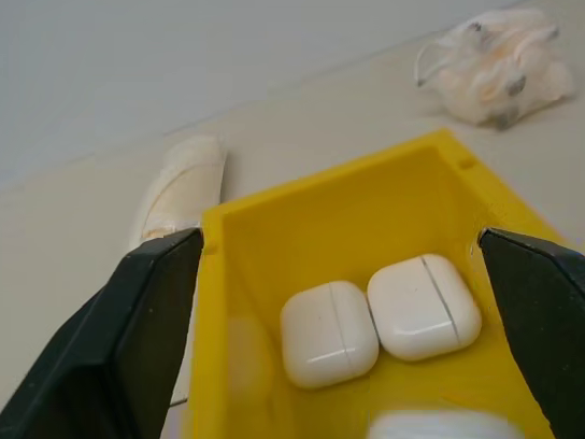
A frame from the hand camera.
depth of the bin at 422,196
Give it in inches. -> It's about 7.4in away.
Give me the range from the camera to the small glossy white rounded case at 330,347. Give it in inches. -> Close to 7.0in.
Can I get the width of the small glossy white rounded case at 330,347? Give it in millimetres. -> 39mm or so.
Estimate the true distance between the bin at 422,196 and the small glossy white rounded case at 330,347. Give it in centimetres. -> About 7.7cm.
